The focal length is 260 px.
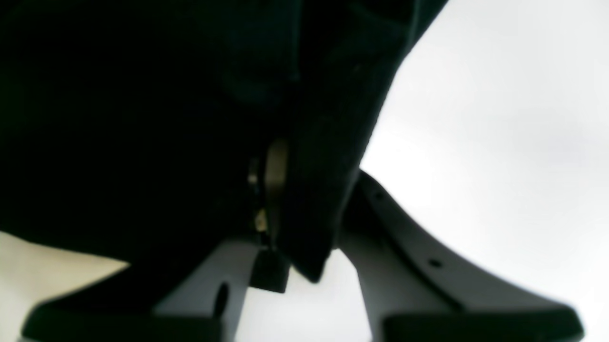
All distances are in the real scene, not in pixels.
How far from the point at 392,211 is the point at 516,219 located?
6.7 centimetres

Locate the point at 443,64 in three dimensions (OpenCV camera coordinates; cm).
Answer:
(5.8, -4.5, 11.0)

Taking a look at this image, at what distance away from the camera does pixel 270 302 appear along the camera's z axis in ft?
0.355

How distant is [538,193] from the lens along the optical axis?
0.344 ft

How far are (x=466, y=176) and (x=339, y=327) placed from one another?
0.081 meters

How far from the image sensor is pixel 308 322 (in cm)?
10.8

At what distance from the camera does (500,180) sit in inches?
4.18

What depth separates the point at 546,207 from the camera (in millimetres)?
104

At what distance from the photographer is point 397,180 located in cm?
10.9

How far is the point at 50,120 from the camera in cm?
11.5

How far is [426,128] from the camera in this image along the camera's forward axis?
10.9 centimetres

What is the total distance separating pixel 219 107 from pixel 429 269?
99mm

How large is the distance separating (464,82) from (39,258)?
8.04 inches

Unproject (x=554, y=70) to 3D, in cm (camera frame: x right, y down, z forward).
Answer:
(10.4, -4.2, 10.7)

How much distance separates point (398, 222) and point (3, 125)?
0.171m

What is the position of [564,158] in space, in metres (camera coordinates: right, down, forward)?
(0.106, -0.005, 0.105)

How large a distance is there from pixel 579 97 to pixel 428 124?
63 mm

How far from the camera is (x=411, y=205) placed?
0.354ft
